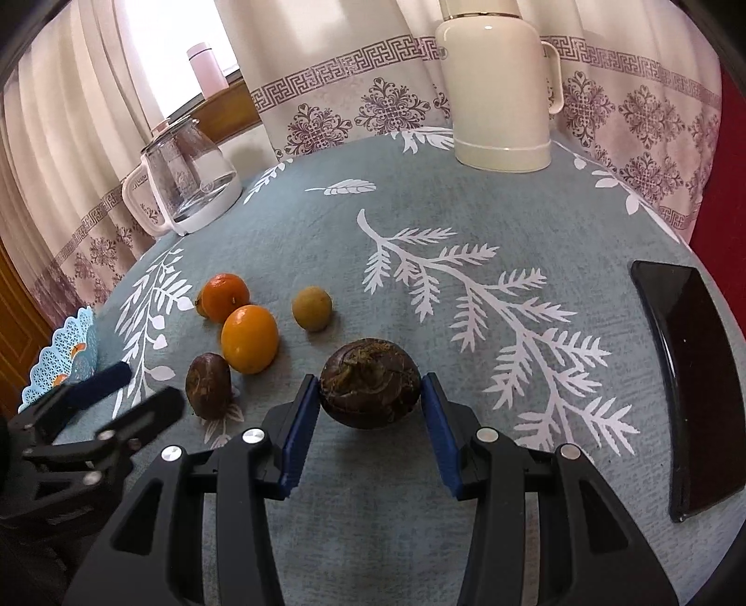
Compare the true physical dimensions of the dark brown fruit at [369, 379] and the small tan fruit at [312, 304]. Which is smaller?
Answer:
the small tan fruit
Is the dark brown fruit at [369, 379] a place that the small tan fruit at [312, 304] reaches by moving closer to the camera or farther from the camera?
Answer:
closer
